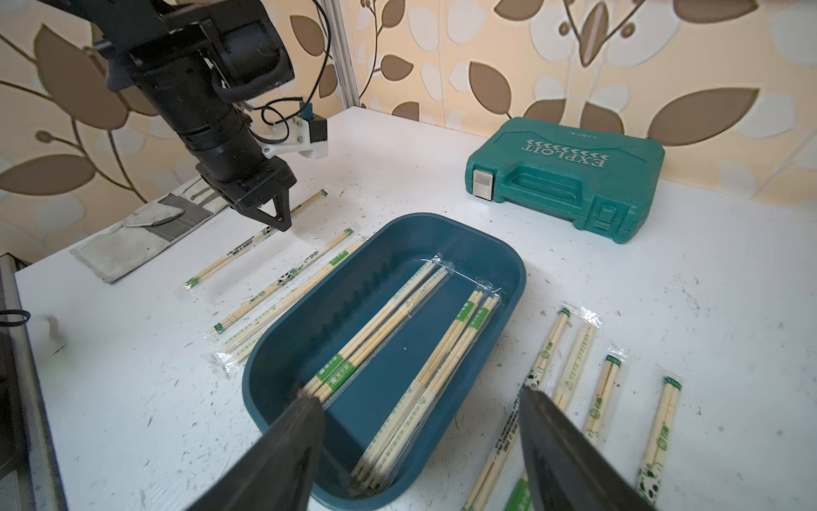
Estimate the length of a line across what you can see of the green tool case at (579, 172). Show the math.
Real span ≈ 23.7 cm
Edges: (486, 141), (652, 197)
Apparent span = √((652 - 486)² + (197 - 141)²) = 175 px
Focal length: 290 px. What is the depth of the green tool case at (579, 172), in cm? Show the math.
Depth = focal length × real span / apparent span = 290 × 23.7 / 175 = 39.3 cm
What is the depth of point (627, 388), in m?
0.253
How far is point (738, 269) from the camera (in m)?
0.327
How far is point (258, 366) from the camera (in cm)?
24.0
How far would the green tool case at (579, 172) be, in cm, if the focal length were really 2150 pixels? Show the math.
Depth = focal length × real span / apparent span = 2150 × 23.7 / 175 = 291.2 cm
